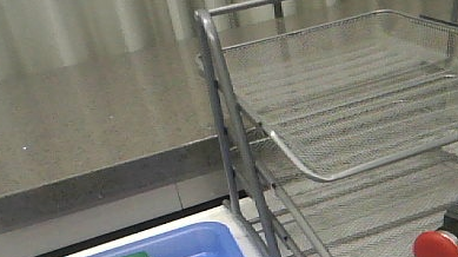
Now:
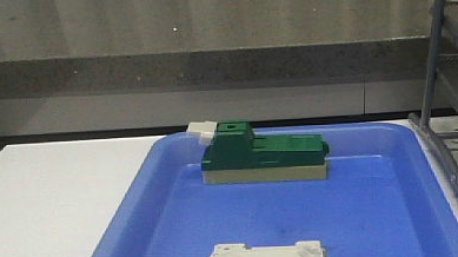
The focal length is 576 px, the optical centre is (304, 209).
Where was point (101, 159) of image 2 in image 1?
out of view
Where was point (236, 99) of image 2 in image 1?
[54, 229]
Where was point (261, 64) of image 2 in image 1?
[72, 192]
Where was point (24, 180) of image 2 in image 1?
out of view
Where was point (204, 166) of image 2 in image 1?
out of view
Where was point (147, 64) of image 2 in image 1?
out of view
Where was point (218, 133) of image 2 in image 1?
out of view
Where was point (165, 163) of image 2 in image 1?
out of view
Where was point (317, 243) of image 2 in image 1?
out of view
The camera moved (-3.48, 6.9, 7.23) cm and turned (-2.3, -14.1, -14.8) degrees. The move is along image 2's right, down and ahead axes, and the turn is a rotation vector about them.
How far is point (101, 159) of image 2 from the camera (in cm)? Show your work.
In image 1: out of view, so can't triangulate
Estimated depth: about 63.0 cm
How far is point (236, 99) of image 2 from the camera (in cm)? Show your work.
In image 1: (54, 229)
Lens distortion: small
With the camera's turn undone = (54, 229) rotated by (2.3, 14.1, 14.8) degrees = (213, 163)
Disparity in y = 163 - 99 = 64 px
Pixels from centre = 163 - 209 = -46 px
Depth = (focal length * move down - pixels from centre * move ahead) / disparity = (576 * 6.9 - (-46) * 7.23) / 64 = (3974.4 - (-332.58)) / 64 = 4306.98 / 64 = 67.3 cm
